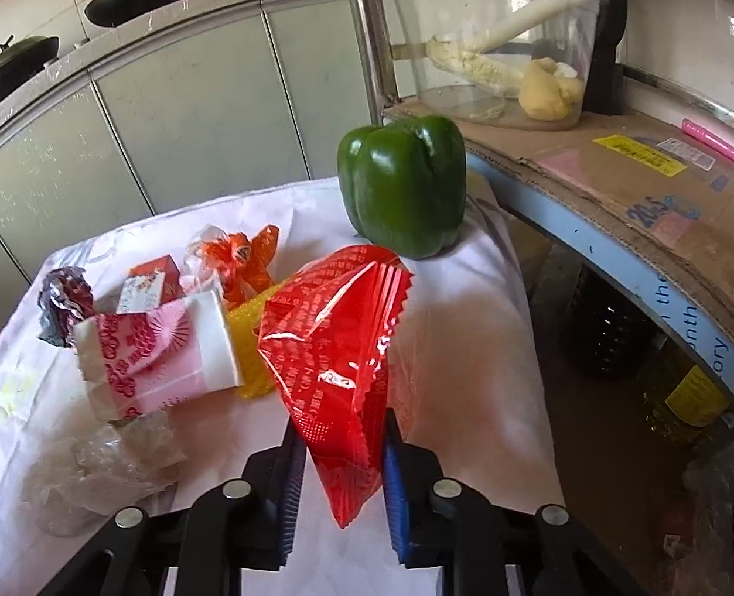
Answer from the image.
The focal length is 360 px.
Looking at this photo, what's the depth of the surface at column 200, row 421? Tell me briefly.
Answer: I'd say 167 mm.
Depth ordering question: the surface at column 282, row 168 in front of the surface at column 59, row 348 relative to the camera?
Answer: No.
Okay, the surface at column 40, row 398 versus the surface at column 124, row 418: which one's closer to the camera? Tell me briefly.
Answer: The surface at column 124, row 418 is nearer the lens.
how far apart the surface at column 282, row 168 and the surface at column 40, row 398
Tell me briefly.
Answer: 768 mm or so.
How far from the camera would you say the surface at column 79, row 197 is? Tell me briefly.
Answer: Close to 606 mm.
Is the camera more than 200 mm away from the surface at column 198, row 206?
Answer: Yes.
